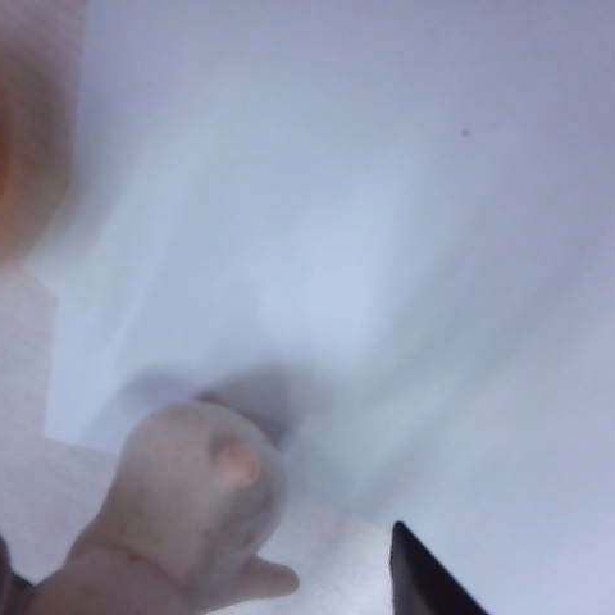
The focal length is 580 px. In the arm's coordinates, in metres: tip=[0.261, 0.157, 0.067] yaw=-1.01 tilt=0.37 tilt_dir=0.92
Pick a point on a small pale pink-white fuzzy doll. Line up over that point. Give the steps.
Small pale pink-white fuzzy doll: at (194, 502)
Going straight down, the gripper lands at: (210, 513)
Error right in the image ≈ -0.003 m
Error up in the image ≈ 0.002 m
Image right, in the arm's axes = (cos(yaw), sin(yaw)) = (cos(-1.01), sin(-1.01)) = (0.532, -0.847)
Image up, in the arm's axes = (-sin(yaw), cos(yaw)) = (0.847, 0.532)
Move = error right × image right + error up × image up = -0.003 × (0.532, -0.847) + 0.002 × (0.847, 0.532) = (0.000, 0.004) m
New position = tip + move = (0.261, 0.157) + (0.000, 0.004) = (0.261, 0.161) m
Distance to move = √(0.000² + 0.004²) = 0.004 m
Lined up before moving (within 0.02 m)? 0.004 < 0.02, so yes
